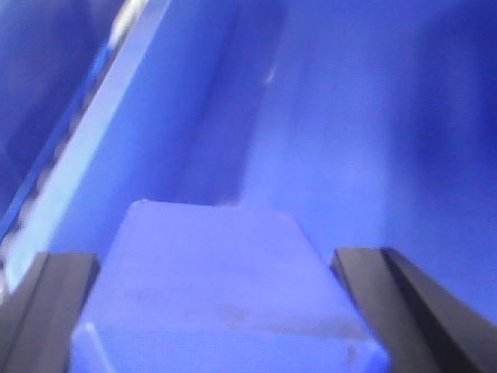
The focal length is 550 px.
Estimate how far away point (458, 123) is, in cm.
53.7
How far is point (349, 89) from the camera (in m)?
0.571
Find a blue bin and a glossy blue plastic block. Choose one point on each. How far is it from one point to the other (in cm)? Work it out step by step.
Blue bin: pixel (344, 60), depth ≈ 60.0 cm
Glossy blue plastic block: pixel (218, 321), depth ≈ 7.1 cm
Gap in the image plane ≈ 17.7 cm
Depth gap = 60.0 - 7.1 = 52.9 cm
Straight-line distance = sqrt(gap in the image plane^2 + depth gap^2) = sqrt(17.7^2 + 52.9^2) = 55.8 cm
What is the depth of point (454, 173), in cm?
49.7
